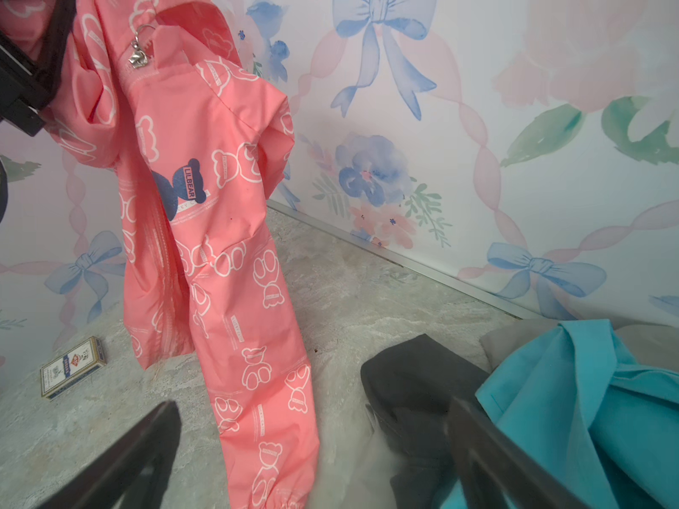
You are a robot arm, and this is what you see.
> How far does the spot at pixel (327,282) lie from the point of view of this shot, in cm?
55.7 centimetres
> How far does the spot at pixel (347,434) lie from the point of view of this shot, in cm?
39.1 centimetres
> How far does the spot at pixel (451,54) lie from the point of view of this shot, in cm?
36.1 centimetres
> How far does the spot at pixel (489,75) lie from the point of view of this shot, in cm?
35.5 centimetres
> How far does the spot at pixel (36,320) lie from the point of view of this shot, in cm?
48.9 centimetres
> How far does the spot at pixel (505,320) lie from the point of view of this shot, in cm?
49.1 centimetres
